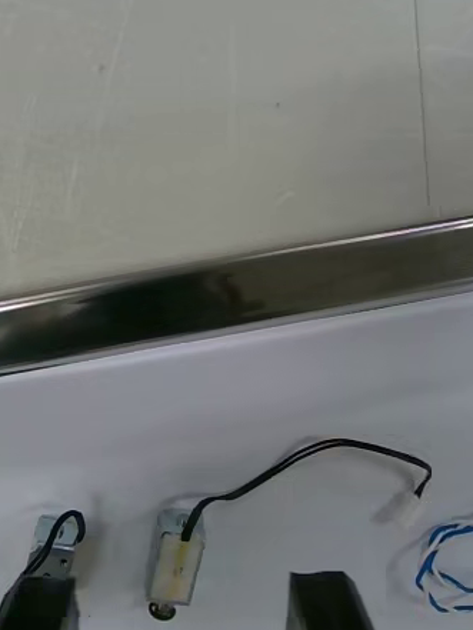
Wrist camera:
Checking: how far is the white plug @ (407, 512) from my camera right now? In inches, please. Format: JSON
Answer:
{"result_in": 5.9}
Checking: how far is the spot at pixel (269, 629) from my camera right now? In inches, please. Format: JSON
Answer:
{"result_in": 6.0}
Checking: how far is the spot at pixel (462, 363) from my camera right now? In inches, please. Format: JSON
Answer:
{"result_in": 5.5}
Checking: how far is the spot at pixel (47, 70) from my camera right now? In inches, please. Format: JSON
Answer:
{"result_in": 4.4}
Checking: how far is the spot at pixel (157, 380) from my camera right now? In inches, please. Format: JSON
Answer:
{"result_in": 5.0}
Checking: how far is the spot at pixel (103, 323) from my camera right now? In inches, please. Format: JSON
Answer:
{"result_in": 3.7}
